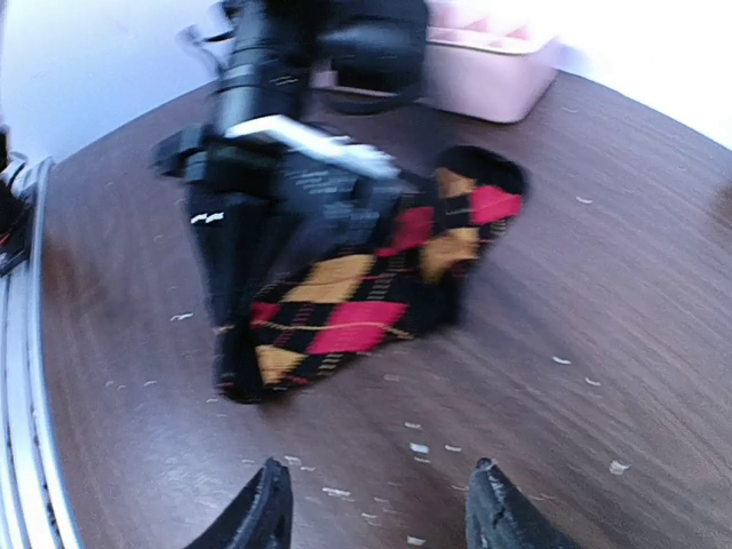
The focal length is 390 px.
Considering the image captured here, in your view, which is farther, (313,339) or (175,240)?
(175,240)

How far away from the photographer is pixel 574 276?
225 mm

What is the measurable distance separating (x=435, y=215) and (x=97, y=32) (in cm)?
61.8

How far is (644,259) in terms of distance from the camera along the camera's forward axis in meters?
0.227

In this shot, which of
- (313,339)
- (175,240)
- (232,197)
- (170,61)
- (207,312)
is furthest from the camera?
(170,61)

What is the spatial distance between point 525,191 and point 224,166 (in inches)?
8.56

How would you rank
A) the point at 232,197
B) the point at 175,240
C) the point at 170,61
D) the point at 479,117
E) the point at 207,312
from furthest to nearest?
the point at 170,61
the point at 479,117
the point at 175,240
the point at 207,312
the point at 232,197

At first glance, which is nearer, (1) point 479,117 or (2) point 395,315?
(2) point 395,315

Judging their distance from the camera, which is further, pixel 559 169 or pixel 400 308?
pixel 559 169

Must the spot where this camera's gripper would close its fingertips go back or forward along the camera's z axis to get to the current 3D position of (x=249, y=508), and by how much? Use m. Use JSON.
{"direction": "back", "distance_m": 0.025}

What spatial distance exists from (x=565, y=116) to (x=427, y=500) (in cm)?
39.8

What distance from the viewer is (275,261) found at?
210 millimetres

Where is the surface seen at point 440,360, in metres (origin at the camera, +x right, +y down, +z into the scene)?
(0.036, 0.047, 0.199)

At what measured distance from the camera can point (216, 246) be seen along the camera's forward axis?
19.9cm

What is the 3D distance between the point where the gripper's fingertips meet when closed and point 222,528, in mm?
45

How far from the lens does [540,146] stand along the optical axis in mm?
327

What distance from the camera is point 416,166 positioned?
31.9 cm

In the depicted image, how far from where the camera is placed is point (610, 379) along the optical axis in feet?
0.580

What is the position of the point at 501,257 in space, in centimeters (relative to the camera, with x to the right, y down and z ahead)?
(8.4, -0.9, 24.2)

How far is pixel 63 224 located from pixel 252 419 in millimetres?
353

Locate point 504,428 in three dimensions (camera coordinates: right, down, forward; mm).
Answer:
(64, 75, 170)

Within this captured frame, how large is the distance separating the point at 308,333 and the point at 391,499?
0.334 ft

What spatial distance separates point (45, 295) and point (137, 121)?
36.5 cm

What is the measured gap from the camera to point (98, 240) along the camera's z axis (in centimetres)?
30.9

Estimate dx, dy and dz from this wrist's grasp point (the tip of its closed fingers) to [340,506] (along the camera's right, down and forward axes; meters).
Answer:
(-0.016, 0.051, 0.062)

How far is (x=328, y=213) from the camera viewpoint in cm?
13.4

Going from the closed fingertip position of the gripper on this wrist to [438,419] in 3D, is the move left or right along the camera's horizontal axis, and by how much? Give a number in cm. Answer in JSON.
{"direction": "right", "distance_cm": 3.1}
